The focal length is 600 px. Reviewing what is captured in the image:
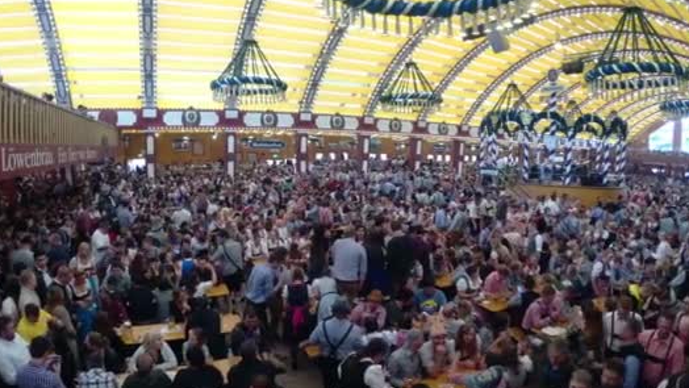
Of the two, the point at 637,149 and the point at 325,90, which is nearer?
the point at 325,90

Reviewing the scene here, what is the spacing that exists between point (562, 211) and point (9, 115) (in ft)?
39.2

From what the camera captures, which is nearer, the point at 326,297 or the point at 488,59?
the point at 326,297

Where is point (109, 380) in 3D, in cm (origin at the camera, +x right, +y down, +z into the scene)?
(-174, 139, 443)

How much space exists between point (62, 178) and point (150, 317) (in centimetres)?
1229

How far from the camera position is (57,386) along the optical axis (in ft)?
14.1

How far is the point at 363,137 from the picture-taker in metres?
37.1

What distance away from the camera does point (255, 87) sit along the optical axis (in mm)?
21915

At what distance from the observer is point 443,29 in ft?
104

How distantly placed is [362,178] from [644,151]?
47.2m

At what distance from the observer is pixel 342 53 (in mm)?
32553

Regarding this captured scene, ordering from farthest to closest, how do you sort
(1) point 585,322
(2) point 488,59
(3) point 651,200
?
(2) point 488,59 > (3) point 651,200 > (1) point 585,322

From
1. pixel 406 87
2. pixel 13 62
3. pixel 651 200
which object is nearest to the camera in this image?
pixel 651 200

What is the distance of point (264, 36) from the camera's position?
29.5 meters

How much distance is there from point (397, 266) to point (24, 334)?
4.70m

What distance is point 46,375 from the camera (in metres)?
4.27

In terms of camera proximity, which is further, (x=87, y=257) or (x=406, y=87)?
(x=406, y=87)

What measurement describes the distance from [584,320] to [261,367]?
338cm

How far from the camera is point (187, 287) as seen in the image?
715 centimetres

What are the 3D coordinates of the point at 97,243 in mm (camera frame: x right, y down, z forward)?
(-3615, 732, 8753)

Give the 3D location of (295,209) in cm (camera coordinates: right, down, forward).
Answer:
(-103, 33, 1259)

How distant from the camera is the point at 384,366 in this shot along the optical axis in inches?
211

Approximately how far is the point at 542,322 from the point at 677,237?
6.44 metres
